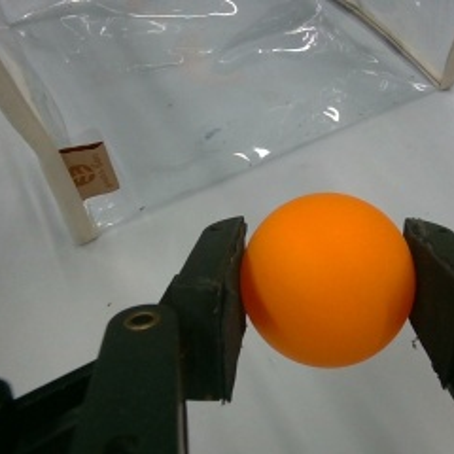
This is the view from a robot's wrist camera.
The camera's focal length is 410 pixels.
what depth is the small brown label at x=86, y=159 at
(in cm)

Around 17.1 cm.

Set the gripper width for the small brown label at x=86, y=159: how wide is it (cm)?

I'd put it at 1.7 cm.

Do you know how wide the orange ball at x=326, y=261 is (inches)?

Around 1.3 in across.

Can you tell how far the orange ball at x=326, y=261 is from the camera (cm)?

That's 7.1 cm.

